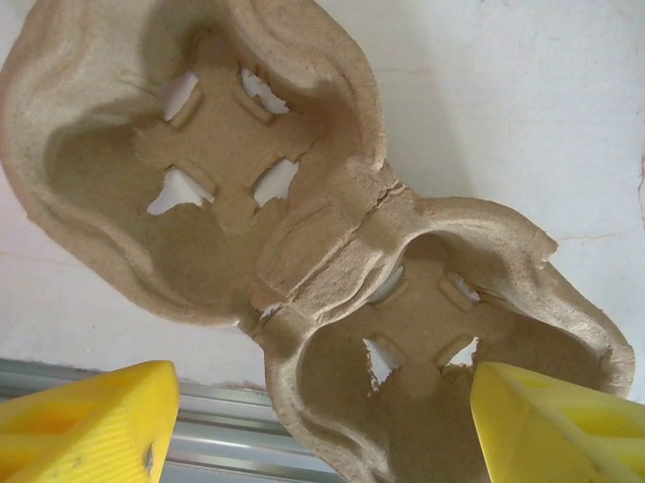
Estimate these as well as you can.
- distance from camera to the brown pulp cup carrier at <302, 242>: 11.9 cm.
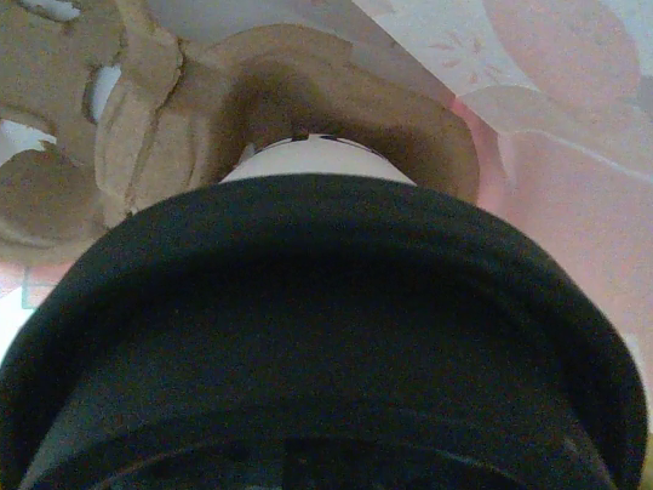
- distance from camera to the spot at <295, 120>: 17.8 cm.
